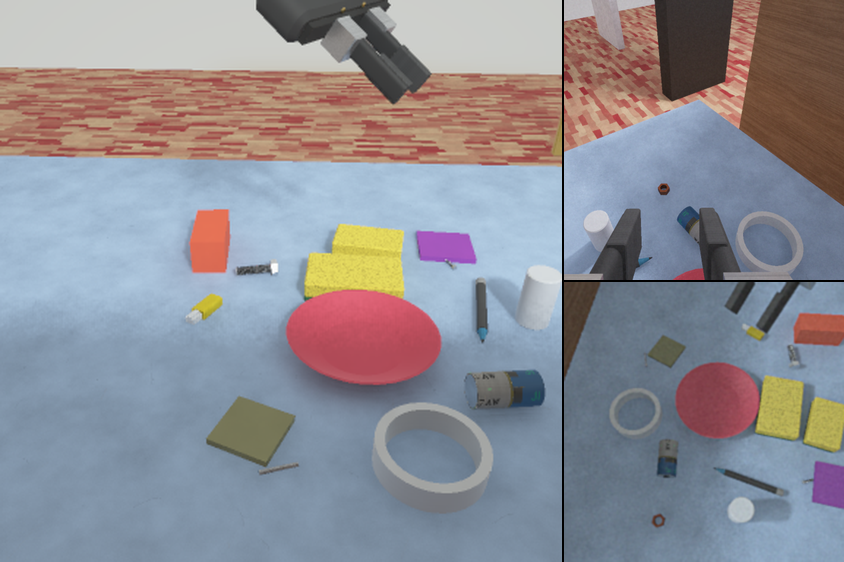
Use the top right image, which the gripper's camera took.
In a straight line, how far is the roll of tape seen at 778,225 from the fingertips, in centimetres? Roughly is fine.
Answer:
32 cm
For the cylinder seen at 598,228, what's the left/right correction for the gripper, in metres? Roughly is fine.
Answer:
left 0.11 m
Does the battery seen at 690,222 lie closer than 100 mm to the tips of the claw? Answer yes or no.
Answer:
no
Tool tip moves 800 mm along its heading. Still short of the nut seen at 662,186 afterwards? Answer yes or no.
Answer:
no
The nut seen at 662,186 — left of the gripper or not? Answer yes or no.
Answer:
yes
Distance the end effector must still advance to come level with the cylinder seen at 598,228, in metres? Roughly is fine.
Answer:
0.20 m
